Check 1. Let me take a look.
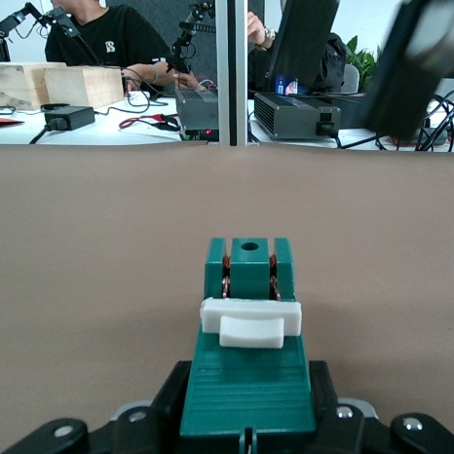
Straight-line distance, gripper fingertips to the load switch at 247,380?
Approx. 0.036 m
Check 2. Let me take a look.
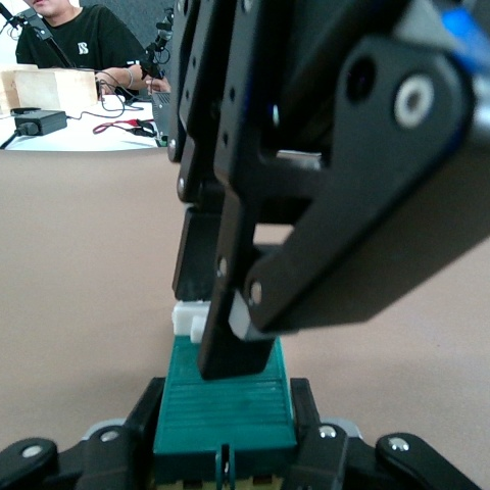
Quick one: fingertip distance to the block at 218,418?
Approx. 0.044 m
